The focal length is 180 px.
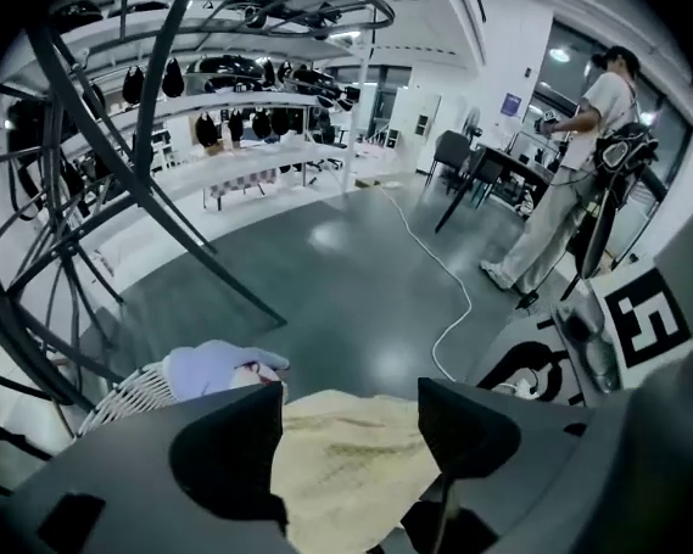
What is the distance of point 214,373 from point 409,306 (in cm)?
78.7

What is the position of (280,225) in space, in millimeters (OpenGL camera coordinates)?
(-409, 323, -1103)

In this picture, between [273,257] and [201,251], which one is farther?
[273,257]

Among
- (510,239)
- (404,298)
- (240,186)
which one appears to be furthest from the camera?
(510,239)

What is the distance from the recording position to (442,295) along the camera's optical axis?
89.6cm

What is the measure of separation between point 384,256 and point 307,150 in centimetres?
103.6

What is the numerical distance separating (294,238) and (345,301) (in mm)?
513

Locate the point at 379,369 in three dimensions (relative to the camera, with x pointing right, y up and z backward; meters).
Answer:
(0.114, -0.321, -0.585)

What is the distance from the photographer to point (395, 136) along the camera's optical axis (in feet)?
11.265

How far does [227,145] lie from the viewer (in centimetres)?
105.0

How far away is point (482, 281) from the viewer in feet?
3.460

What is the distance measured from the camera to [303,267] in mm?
877

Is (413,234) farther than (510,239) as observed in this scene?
No

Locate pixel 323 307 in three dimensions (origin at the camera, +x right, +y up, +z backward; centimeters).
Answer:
(-9.4, -12.3, -73.4)

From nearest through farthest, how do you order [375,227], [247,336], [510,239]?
[247,336] < [375,227] < [510,239]

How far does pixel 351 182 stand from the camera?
268.3 cm

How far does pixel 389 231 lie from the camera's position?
4.108 feet

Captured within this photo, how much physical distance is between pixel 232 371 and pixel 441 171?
4.438 meters

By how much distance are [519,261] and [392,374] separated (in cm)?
103.8

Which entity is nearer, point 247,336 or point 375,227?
point 247,336

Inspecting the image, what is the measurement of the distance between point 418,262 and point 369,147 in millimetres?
4444

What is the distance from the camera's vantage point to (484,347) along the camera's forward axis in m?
0.699

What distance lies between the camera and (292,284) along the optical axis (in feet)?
2.602
